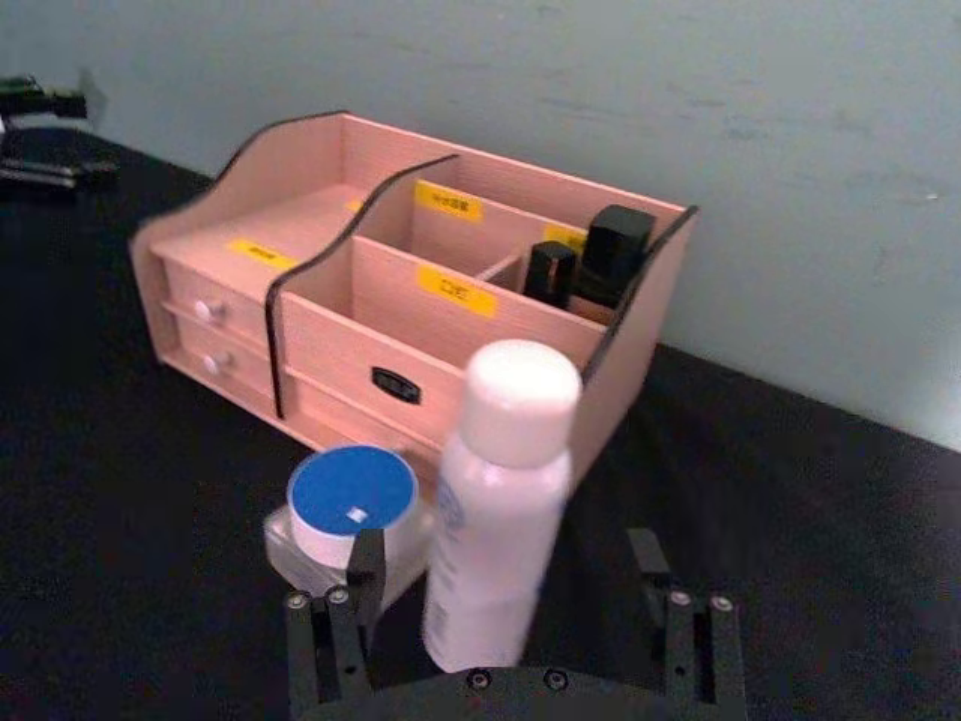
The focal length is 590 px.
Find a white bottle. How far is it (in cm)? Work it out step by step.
Position in the image: (505, 464)
Endpoints: (436, 501), (562, 515)
Span in the image = sqrt((562 - 436)**2 + (515 - 501)**2) = 127 px
Actual span ~ 4.2 cm
Distance = focal length * actual span / span in the image = 590 * 4.2 / 127 = 19.5 cm
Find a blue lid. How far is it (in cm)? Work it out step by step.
Position in the image: (349, 488)
Endpoints: (289, 491), (415, 491)
Span in the image = 415 - 289 = 126 px
Actual span ~ 5.2 cm
Distance = focal length * actual span / span in the image = 590 * 5.2 / 126 = 24.3 cm
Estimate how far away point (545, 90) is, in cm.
45.5
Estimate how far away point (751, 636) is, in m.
0.27
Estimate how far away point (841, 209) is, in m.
0.39
